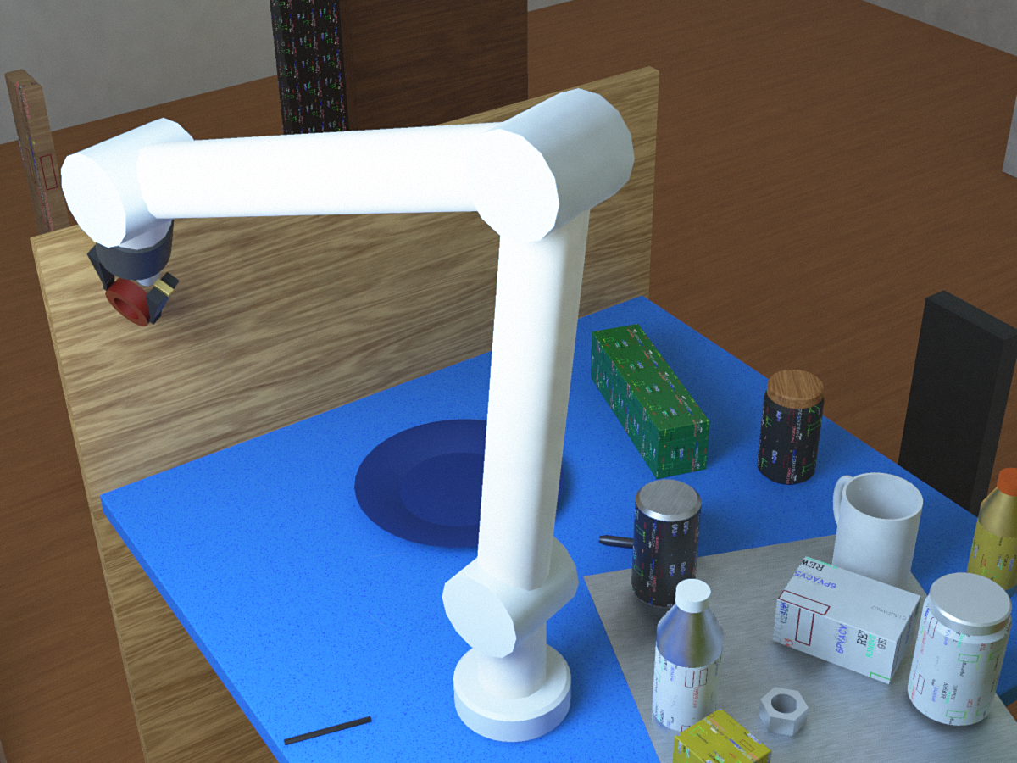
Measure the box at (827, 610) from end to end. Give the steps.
Real size ≈ 13.2 cm
Edges: (780, 593), (910, 642)
Size in the image = √((910 - 780)² + (642 - 593)²) = 139 px
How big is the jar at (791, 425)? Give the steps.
Real size ≈ 13.2 cm
Edges: (785, 484), (797, 369)
Size in the image = √((797 - 785)² + (484 - 369)²) = 116 px
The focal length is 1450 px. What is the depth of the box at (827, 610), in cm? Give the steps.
Depth = focal length · real size / size in the image = 1450 · 13.2 / 139 = 137.7 cm
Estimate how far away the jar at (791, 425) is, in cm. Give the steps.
Depth = focal length · real size / size in the image = 1450 · 13.2 / 116 = 165.0 cm
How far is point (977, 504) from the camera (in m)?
2.779
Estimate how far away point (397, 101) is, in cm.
365.2
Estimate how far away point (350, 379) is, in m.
1.798
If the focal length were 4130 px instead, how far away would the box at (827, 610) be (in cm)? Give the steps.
Depth = focal length · real size / size in the image = 4130 · 13.2 / 139 = 392.2 cm
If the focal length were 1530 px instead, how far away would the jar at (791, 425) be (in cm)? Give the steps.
Depth = focal length · real size / size in the image = 1530 · 13.2 / 116 = 174.1 cm
